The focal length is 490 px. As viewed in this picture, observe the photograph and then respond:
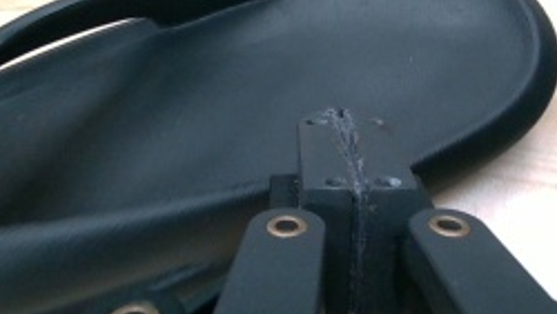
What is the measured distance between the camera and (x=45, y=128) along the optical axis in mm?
181

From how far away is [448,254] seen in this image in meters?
0.065

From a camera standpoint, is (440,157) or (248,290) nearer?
(248,290)

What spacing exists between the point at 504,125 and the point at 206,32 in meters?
0.114

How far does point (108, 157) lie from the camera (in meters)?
0.169

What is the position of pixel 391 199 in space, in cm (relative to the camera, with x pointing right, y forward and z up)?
(1.8, 7.9, -0.7)

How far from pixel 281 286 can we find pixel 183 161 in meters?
0.103

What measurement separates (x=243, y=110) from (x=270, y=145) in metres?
0.018

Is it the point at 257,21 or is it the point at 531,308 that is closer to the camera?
the point at 531,308

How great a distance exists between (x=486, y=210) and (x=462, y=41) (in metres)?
0.055

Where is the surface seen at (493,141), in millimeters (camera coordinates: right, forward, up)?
(63, 140, 5)

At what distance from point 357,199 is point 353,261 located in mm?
11

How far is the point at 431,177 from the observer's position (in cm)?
13.5

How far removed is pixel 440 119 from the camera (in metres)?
0.141

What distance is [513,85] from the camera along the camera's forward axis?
0.140 metres

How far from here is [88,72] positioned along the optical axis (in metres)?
0.187

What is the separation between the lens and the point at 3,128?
18.1 centimetres

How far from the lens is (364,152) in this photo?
0.296ft

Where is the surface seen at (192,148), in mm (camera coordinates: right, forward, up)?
(-28, 160, 3)

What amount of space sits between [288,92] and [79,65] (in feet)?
0.278

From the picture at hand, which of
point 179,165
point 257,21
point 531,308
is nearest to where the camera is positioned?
point 531,308

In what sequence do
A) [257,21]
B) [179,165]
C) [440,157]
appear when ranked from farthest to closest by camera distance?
[257,21] > [179,165] > [440,157]

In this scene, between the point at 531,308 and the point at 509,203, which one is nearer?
the point at 531,308
